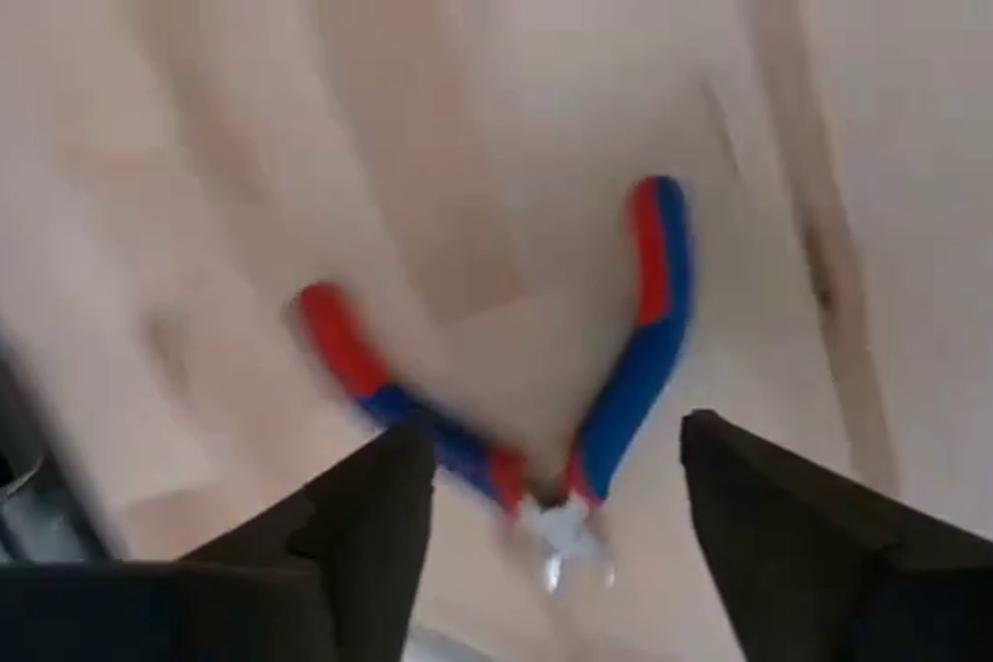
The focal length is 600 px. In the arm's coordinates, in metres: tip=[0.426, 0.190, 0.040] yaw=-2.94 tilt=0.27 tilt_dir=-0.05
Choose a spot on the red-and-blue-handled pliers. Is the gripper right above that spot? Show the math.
Red-and-blue-handled pliers: at (609, 431)
Going straight down, the gripper lands at: (589, 365)
Gap right in the picture: about 0.006 m
Gap up in the picture: about -0.016 m
Picture right, in the arm's axes = (cos(yaw), sin(yaw)) = (cos(-2.94), sin(-2.94)) = (-0.980, -0.200)
Picture up, in the arm's axes = (-sin(yaw), cos(yaw)) = (0.200, -0.980)
Move = gap right * picture right + gap up * picture up = 0.006 * (-0.980, -0.200) + (-0.016) * (0.200, -0.980) = (-0.009, 0.014) m
Goal = tip + move = (0.426, 0.190) + (-0.009, 0.014) = (0.417, 0.204) m
Distance to move = sqrt((-0.009)^2 + 0.014^2) = 0.017 m
Lined up (within 0.02 m)? 0.017 < 0.02, so yes
